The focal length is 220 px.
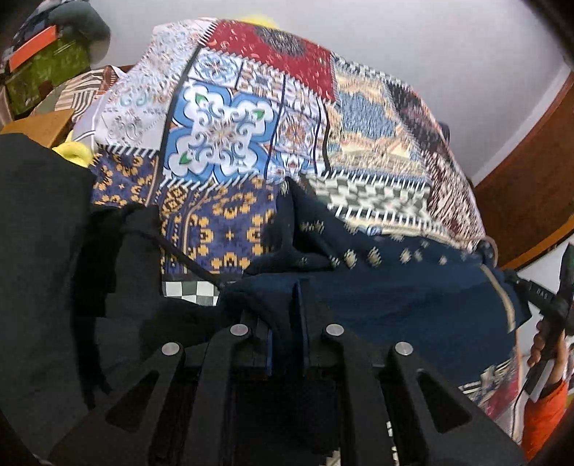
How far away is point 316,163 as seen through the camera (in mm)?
274

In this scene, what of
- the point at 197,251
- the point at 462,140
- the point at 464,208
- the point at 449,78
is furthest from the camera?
the point at 462,140

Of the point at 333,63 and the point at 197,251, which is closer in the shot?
the point at 197,251

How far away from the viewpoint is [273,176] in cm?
24.9

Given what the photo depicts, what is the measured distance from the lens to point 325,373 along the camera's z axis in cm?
6.4

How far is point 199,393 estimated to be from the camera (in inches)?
1.82

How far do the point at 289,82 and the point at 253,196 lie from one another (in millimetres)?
195

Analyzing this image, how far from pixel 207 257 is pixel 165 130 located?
15.0 cm

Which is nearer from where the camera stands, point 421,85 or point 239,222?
point 239,222

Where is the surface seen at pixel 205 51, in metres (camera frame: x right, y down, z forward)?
(-0.105, -0.234, 0.203)

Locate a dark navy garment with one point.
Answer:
(387, 287)

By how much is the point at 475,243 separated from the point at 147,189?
542mm

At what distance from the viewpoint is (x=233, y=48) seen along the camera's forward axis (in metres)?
0.224

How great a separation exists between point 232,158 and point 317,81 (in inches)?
8.71

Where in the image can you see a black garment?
(48, 251)

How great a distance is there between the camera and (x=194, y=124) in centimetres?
20.5

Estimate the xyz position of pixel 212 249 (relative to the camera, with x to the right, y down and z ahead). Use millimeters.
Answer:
(-59, 13, 170)

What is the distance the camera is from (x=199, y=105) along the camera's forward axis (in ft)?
0.667

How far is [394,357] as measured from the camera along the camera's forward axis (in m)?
0.060
